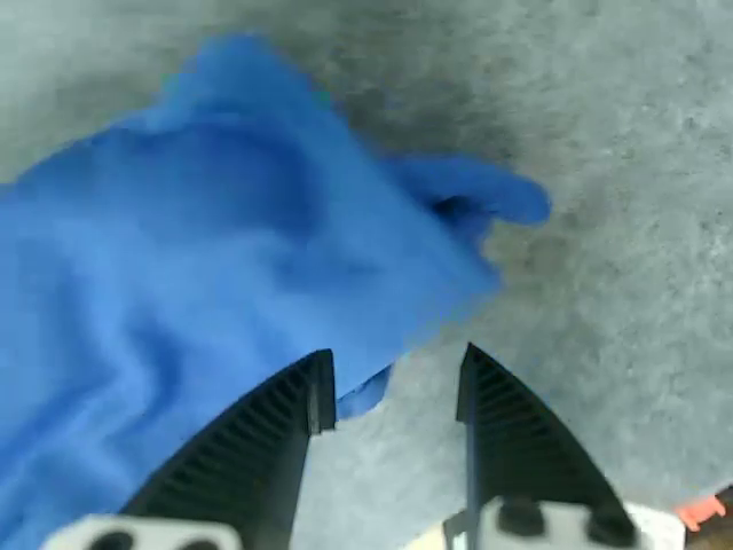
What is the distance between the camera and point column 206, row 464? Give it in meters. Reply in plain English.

In this image, the depth of point column 206, row 464 is roughly 0.092 meters.

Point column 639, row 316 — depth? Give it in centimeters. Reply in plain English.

The distance between the lens and point column 639, row 316 is 20.3 centimeters.

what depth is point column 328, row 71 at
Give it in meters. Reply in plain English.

The estimated depth of point column 328, row 71 from the camera is 0.171 meters.

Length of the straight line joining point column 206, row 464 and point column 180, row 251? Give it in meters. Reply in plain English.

The distance from point column 206, row 464 to point column 180, row 251 is 0.098 meters.

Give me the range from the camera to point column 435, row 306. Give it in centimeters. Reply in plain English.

From where the picture was taken, point column 435, row 306 is about 17.4 centimeters away.

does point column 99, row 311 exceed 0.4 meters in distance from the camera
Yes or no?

No.

